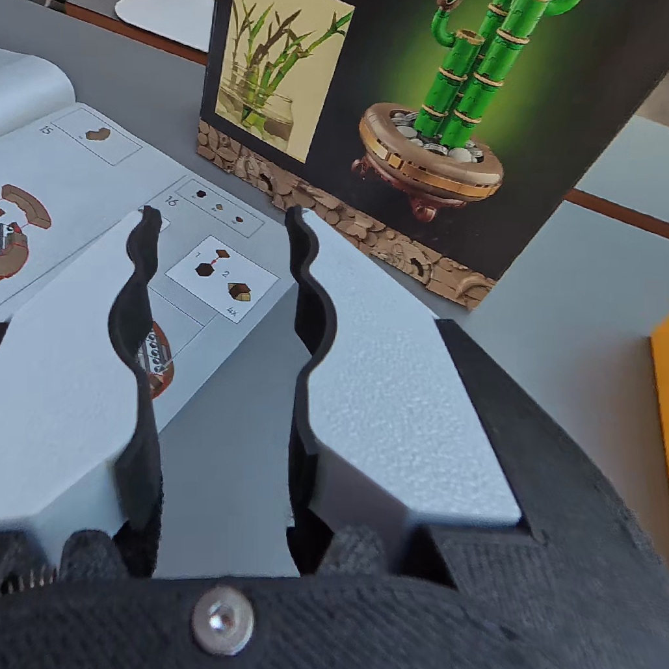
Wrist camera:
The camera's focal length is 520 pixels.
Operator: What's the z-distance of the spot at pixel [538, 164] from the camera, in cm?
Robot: Roughly 23.3 cm.
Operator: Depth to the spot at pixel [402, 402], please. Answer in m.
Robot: Looks like 0.084 m.
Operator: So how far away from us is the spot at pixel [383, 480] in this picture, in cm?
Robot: Estimated at 7.3 cm.
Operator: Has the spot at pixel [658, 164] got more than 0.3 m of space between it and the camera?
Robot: yes
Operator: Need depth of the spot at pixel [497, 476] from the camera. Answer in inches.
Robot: Maybe 3.0 in.
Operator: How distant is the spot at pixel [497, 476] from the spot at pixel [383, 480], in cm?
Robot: The distance is about 1.5 cm.
